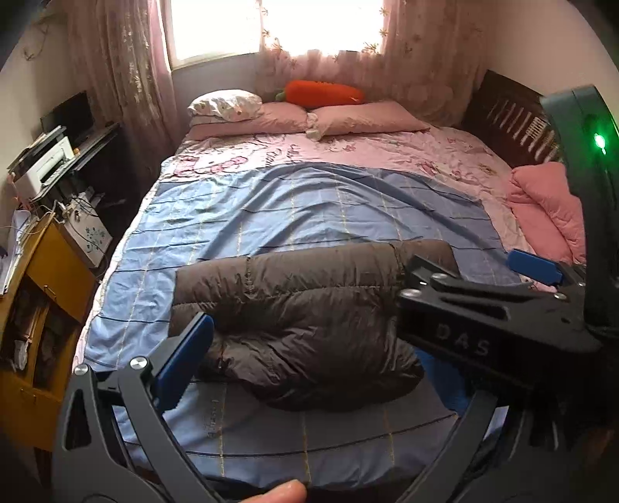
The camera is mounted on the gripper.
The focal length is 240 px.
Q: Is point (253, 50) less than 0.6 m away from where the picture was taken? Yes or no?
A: no
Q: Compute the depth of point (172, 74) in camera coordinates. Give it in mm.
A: 1131 mm
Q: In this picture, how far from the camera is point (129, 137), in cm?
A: 126.9 cm
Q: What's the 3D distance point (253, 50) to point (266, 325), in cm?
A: 161.4 cm
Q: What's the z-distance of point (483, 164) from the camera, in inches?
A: 39.0 in
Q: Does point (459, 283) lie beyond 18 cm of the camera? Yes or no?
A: no
